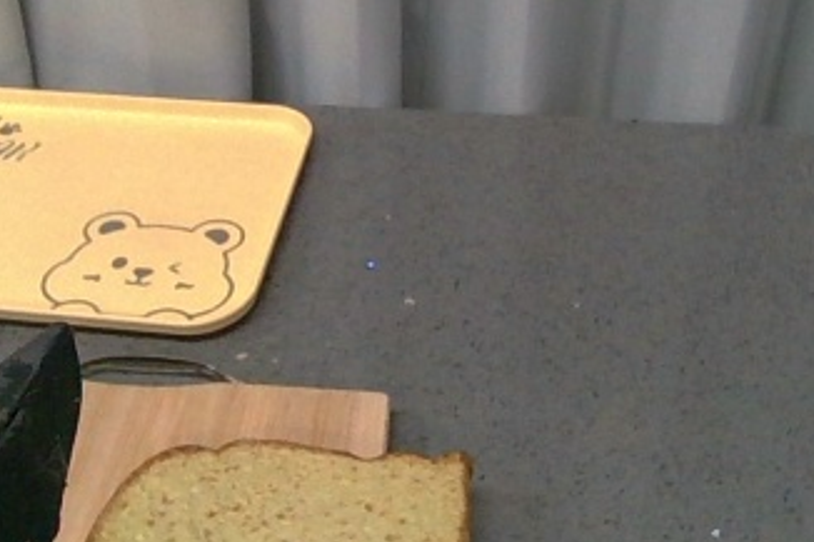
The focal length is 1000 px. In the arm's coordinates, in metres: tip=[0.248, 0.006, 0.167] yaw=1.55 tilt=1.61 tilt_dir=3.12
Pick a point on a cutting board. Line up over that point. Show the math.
Cutting board: pixel (235, 410)
Going straight down, the gripper lands: below the image
Error right in the image ≈ -0.082 m
Error up in the image ≈ 0.262 m
Image right, in the arm's axes = (cos(yaw), sin(yaw)) = (cos(1.55), sin(1.55)) = (0.021, 1.000)
Image up, in the arm's axes = (-sin(yaw), cos(yaw)) = (-1.000, 0.021)
Move = error right * image right + error up * image up = -0.082 * (0.021, 1.000) + 0.262 * (-1.000, 0.021) = (-0.264, -0.076) m
Target = tip + move = (0.248, 0.006) + (-0.264, -0.076) = (-0.016, -0.070) m
Length of the move = sqrt((-0.264)^2 + (-0.076)^2) = 0.275 m
Already lined up (within 0.02 m)? 0.275 >= 0.02, so no
